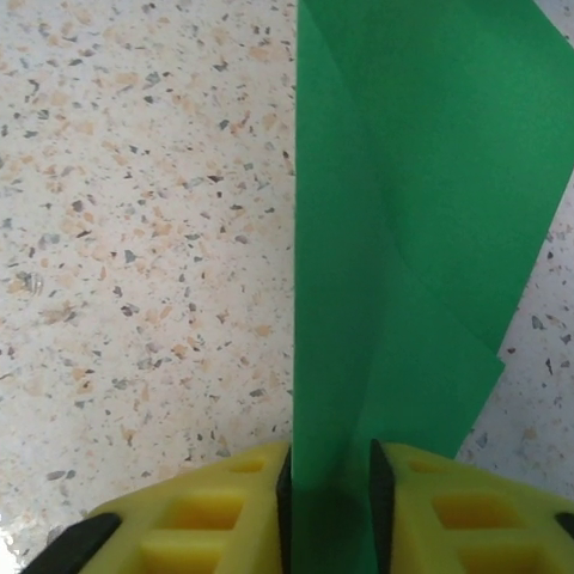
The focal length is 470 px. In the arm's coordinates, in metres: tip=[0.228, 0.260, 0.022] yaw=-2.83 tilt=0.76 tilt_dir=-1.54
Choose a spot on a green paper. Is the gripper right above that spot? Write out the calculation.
Green paper: at (444, 113)
Spot straight below the gripper: (323, 461)
Error right in the image: about 0.035 m
Error up in the image: about 0.094 m
Image right, in the arm's axes = (cos(yaw), sin(yaw)) = (cos(-2.83), sin(-2.83)) = (-0.952, -0.307)
Image up, in the arm's axes = (-sin(yaw), cos(yaw)) = (0.307, -0.952)
Move = error right * image right + error up * image up = 0.035 * (-0.952, -0.307) + 0.094 * (0.307, -0.952) = (-0.004, -0.100) m
New position = tip + move = (0.228, 0.260) + (-0.004, -0.100) = (0.224, 0.160) m
Length of the move = sqrt((-0.004)^2 + (-0.100)^2) = 0.100 m
Lined up (within 0.02 m)? 0.100 >= 0.02, so no
